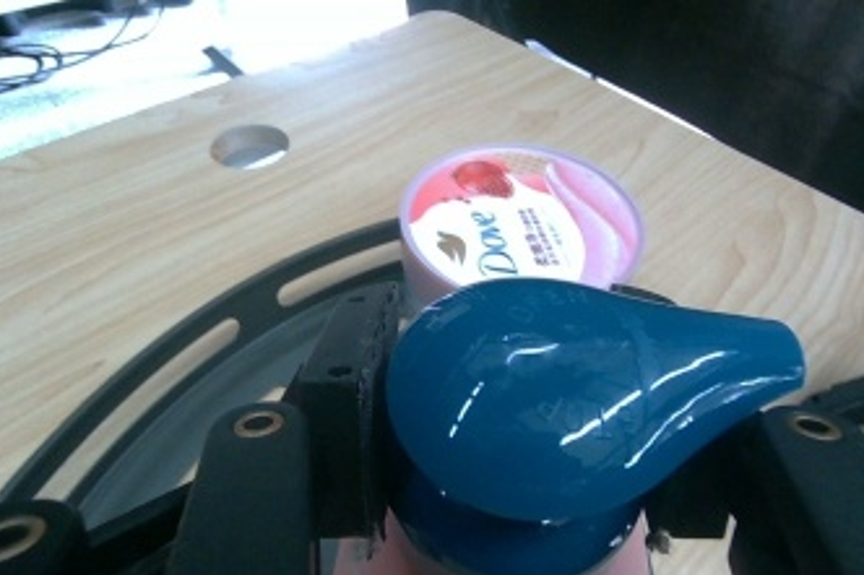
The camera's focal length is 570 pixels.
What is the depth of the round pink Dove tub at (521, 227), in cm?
23.1
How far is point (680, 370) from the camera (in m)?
0.076
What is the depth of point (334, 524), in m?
0.078
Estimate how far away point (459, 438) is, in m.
0.072
